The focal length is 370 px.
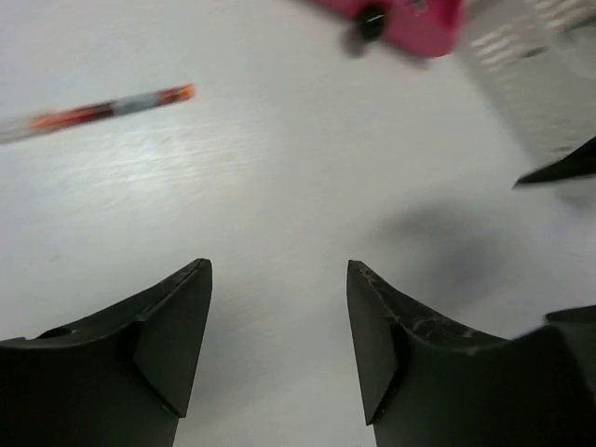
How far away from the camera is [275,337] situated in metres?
0.321

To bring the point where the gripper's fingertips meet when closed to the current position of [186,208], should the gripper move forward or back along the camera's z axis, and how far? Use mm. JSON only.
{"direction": "forward", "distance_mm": 143}

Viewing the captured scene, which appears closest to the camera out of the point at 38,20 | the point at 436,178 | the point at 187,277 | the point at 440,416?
the point at 440,416

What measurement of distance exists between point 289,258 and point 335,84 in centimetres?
17.0

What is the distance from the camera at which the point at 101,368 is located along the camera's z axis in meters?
0.065

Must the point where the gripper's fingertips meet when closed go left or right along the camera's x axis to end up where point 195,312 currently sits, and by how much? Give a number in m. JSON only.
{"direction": "left", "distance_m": 0.028}

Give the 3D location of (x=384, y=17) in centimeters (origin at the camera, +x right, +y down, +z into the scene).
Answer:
(8.2, -18.4, 31.7)

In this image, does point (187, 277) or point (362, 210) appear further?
point (362, 210)

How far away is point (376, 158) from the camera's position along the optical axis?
36.2 cm

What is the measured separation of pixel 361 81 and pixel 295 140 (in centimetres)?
9.5

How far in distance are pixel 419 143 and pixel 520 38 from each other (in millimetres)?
133

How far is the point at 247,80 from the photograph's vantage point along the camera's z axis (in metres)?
0.312

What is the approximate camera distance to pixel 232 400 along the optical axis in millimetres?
306

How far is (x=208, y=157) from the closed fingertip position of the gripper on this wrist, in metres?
0.178

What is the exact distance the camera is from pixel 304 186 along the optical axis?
1.089ft

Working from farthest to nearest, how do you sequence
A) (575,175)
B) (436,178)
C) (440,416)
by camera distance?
(436,178)
(575,175)
(440,416)

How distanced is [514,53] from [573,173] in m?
0.248

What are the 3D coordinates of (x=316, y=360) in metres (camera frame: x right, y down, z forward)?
(0.023, 0.123, 0.336)

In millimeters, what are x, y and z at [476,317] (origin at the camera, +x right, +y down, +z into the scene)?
(210, 102, 412)

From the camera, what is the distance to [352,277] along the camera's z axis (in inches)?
5.34

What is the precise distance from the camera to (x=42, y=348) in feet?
0.172

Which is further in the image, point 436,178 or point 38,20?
point 436,178

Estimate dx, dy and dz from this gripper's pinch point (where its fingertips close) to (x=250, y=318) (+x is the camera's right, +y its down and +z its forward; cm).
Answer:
(-2.9, 6.1, 16.3)

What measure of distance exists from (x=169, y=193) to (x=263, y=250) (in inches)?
3.56

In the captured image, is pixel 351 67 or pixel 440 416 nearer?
pixel 440 416

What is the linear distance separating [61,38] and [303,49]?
19.2 centimetres

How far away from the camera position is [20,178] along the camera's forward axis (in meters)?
0.250
